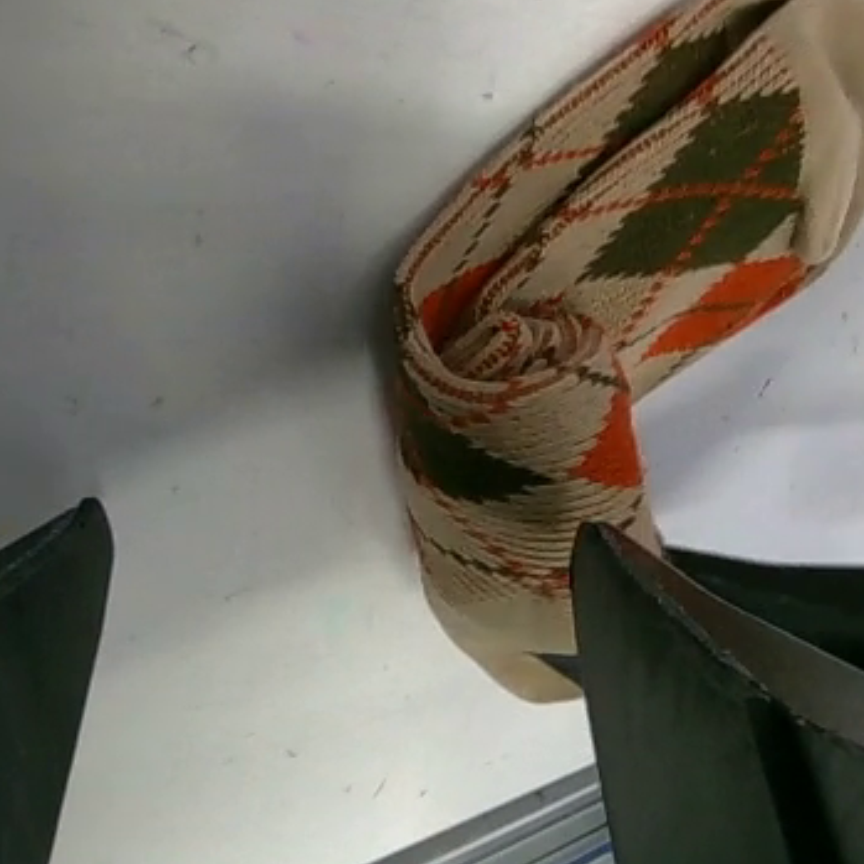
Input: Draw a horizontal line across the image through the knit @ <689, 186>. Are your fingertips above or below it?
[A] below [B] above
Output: [A] below
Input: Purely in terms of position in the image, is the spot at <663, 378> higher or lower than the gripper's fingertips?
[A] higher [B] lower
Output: [A] higher
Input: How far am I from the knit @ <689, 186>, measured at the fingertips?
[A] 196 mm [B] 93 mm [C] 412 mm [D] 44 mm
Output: [B] 93 mm
